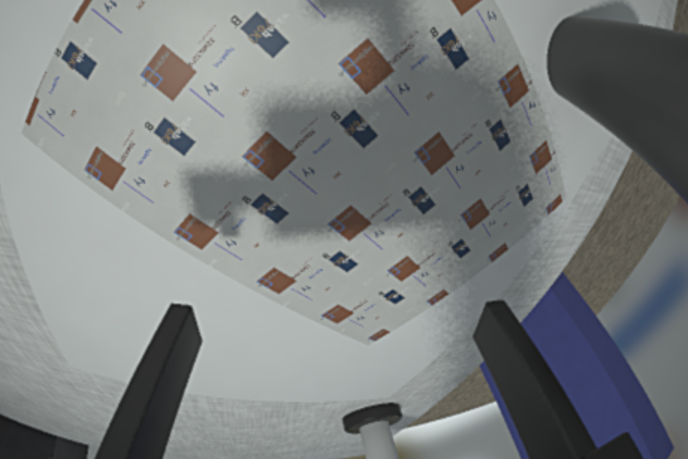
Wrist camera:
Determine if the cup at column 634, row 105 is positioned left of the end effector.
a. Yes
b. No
b.
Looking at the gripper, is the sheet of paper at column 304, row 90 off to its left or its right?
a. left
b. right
a.
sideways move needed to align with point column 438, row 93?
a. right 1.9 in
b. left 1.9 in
a.
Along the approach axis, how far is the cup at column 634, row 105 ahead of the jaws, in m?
0.006 m.
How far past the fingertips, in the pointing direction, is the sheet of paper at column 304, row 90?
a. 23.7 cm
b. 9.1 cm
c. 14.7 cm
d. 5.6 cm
d.
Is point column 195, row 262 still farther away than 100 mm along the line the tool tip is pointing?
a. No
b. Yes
a.
